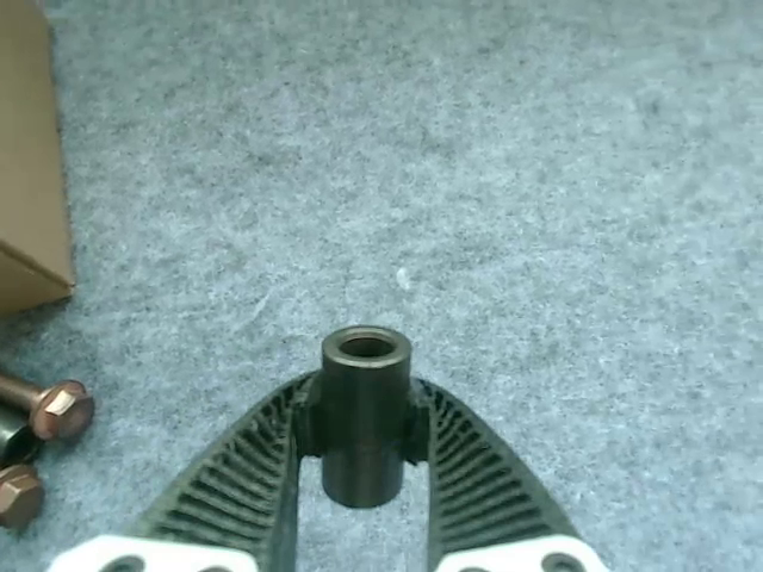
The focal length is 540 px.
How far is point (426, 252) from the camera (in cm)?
20.8
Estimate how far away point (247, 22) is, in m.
0.25
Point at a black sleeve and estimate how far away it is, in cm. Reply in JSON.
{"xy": [364, 371], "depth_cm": 10.3}
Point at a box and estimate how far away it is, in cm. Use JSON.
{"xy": [24, 156], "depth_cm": 19.8}
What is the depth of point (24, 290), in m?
0.19
